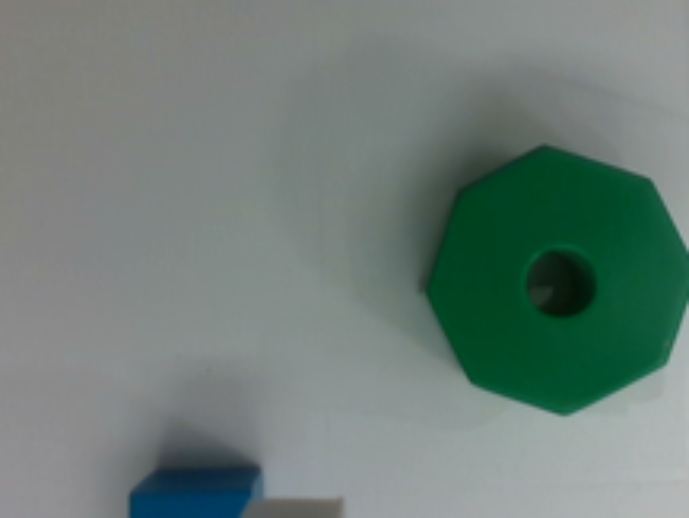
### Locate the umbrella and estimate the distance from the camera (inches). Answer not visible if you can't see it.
not visible

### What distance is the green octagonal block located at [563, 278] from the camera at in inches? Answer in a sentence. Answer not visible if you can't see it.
The camera is 9.6 in from the green octagonal block located at [563, 278].

